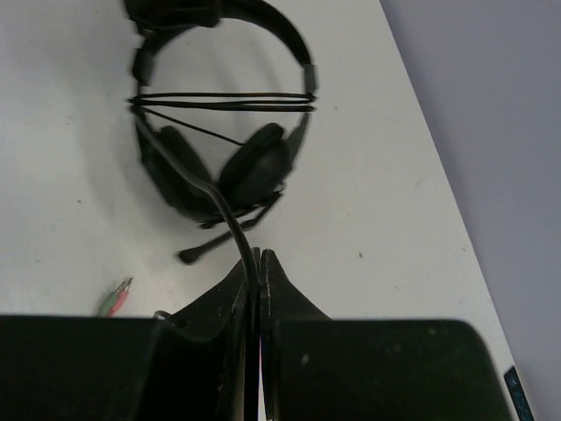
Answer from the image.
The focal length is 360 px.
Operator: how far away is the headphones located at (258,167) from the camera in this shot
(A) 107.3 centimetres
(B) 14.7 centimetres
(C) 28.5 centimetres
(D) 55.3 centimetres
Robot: (C) 28.5 centimetres
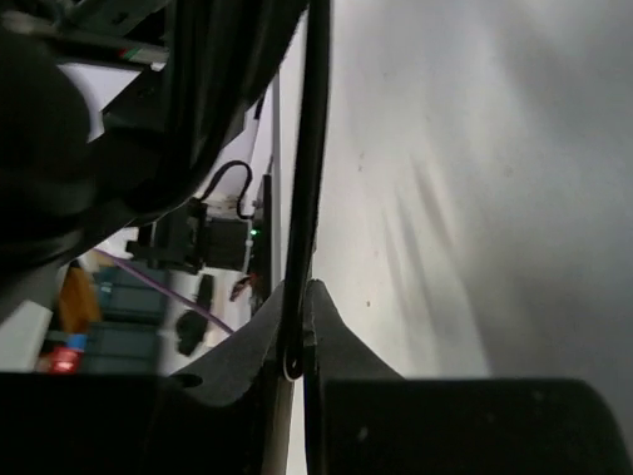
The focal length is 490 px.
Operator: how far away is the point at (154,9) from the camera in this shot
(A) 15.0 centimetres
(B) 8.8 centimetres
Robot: (A) 15.0 centimetres
